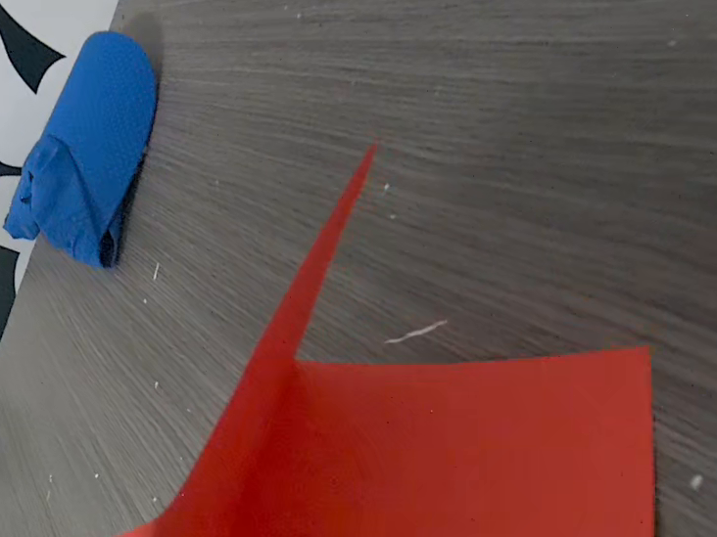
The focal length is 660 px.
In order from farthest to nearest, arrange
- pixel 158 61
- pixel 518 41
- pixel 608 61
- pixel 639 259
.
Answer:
pixel 158 61, pixel 518 41, pixel 608 61, pixel 639 259

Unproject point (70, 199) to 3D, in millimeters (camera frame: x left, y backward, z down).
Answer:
(187, -412, -46)

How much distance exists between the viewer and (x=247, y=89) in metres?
0.355

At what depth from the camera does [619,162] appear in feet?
0.698

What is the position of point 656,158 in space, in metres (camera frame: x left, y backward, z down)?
(-0.067, -0.206, -0.024)

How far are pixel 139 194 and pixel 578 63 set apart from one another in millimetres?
269

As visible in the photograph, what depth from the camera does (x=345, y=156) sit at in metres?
0.287

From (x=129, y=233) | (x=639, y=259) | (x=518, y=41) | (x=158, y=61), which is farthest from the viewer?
(x=158, y=61)

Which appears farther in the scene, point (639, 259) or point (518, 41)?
point (518, 41)

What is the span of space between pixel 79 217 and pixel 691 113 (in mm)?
319

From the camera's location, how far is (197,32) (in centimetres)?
41.8

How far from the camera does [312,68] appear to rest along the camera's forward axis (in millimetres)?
321

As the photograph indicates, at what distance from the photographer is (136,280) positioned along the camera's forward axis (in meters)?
0.386

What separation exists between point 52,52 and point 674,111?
541 millimetres

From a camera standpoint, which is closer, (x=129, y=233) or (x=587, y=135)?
(x=587, y=135)

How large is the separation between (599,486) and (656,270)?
0.051 meters

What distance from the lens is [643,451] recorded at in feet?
0.606

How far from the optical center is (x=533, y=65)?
0.241 metres

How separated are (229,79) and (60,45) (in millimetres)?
314

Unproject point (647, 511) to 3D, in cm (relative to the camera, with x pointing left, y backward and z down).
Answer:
(-6.0, -18.0, 5.2)

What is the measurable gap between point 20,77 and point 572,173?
0.529 m

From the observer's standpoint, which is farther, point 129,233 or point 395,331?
point 129,233

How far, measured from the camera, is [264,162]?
1.068 feet
